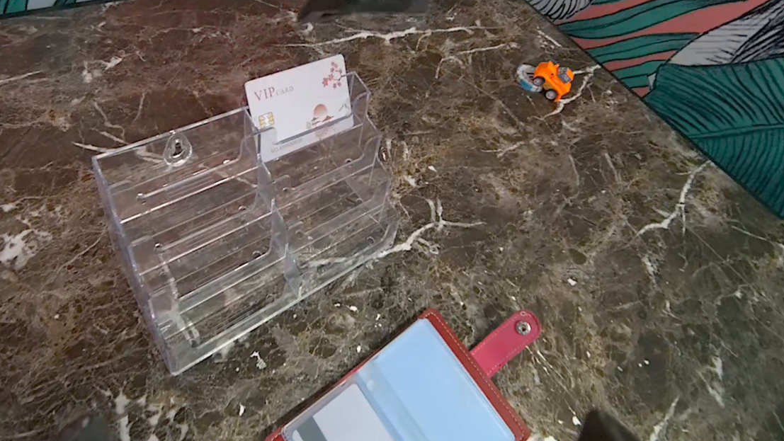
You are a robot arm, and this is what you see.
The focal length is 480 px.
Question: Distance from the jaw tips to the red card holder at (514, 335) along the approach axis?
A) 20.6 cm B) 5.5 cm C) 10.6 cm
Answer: A

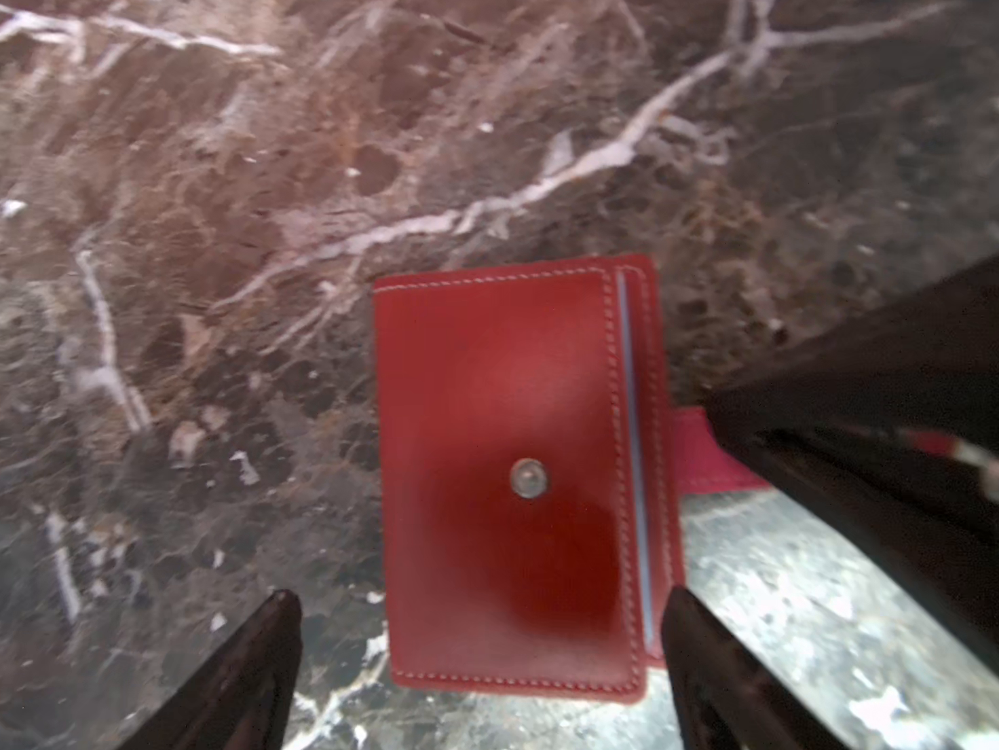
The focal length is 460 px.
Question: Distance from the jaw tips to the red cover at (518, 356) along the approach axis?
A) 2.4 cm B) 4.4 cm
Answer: B

